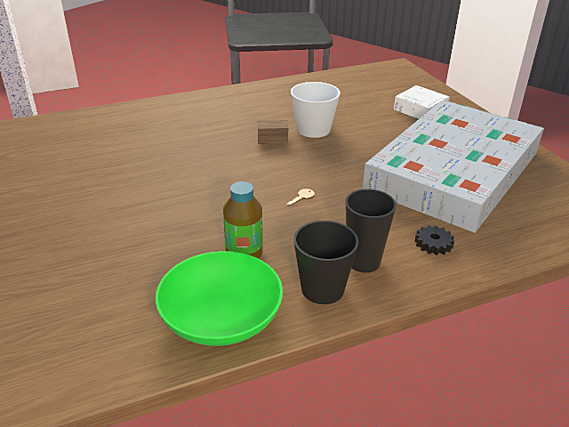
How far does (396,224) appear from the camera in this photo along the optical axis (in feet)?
2.912

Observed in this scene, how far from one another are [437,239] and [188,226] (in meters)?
0.363

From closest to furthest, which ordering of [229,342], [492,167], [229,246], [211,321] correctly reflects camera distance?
[229,342] < [211,321] < [229,246] < [492,167]

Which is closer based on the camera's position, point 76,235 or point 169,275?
point 169,275

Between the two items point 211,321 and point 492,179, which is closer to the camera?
point 211,321

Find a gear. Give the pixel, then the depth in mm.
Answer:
(434, 240), 837 mm

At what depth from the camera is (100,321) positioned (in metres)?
0.720

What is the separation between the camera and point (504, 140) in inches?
39.34

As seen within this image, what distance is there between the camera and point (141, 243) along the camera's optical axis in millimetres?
845

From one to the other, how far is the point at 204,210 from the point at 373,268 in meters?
0.281

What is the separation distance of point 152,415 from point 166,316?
0.931m

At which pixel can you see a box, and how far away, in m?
[418,101], 1.168 m

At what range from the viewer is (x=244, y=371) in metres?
0.672

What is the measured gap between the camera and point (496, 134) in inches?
39.94

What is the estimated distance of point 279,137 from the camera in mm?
1078

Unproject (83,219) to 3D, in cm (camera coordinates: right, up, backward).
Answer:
(-30.4, -0.9, -89.0)

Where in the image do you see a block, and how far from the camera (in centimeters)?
[272, 132], 107.1 centimeters

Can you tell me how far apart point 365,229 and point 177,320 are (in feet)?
0.848

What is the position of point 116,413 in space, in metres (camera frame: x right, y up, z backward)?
(-0.178, -0.212, -0.627)

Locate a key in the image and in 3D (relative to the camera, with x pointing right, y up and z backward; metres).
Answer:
(302, 195), at (0.029, 0.029, -0.944)

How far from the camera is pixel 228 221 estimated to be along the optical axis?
778 millimetres
